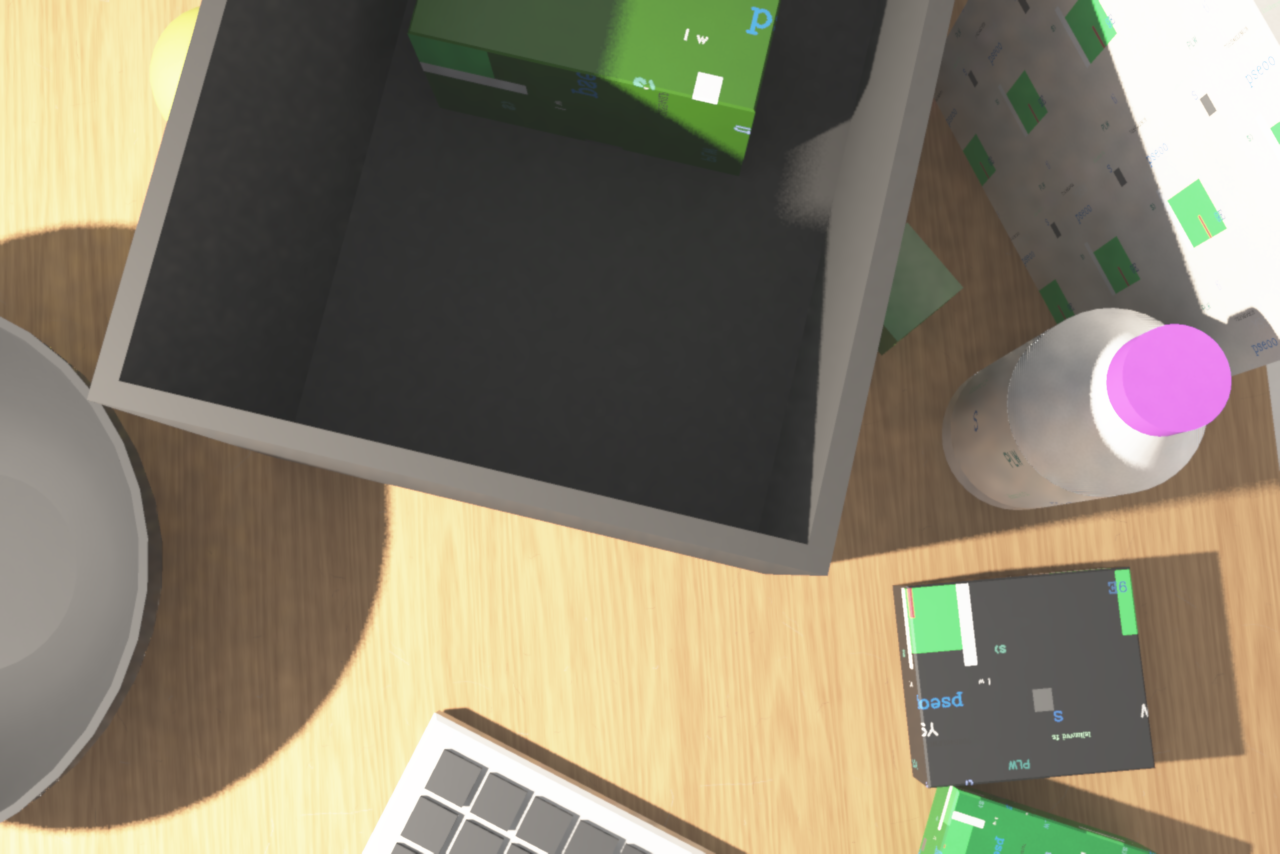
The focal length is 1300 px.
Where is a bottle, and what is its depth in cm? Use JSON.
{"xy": [1085, 411], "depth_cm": 38.3}
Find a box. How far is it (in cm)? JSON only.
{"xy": [1022, 677], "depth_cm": 47.3}
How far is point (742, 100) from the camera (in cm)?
44.7
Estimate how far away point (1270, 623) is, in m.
0.504
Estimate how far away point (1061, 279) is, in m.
0.491
